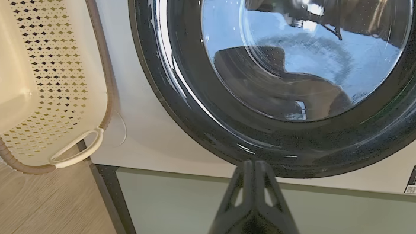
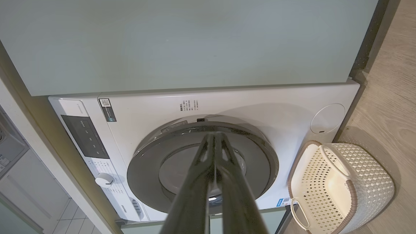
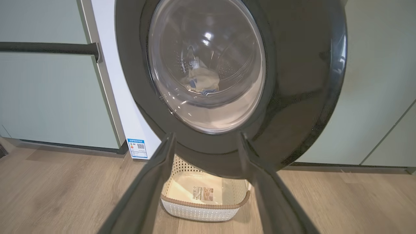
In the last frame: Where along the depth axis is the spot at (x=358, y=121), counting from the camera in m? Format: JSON {"value_m": 0.547}
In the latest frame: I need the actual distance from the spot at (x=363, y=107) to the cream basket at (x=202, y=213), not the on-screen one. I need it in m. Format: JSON {"value_m": 0.629}
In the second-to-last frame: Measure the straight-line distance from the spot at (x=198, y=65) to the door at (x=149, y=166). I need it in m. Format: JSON {"value_m": 0.336}
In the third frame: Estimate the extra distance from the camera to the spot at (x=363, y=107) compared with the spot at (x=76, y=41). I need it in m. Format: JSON {"value_m": 0.085}
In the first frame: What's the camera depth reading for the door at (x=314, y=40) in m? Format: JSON {"value_m": 0.429}
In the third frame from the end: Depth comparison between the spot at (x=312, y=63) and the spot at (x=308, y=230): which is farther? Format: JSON {"value": "spot at (x=308, y=230)"}
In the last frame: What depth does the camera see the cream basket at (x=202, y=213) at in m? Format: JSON {"value_m": 0.460}
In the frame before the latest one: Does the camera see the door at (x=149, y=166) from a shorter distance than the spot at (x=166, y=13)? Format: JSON {"value": false}
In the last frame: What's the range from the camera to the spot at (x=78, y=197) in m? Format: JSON {"value_m": 0.590}
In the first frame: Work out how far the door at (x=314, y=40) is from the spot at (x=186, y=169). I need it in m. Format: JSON {"value_m": 0.366}
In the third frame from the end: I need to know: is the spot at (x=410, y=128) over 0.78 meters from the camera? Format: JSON {"value": false}
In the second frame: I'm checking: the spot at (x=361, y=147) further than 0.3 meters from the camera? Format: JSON {"value": true}
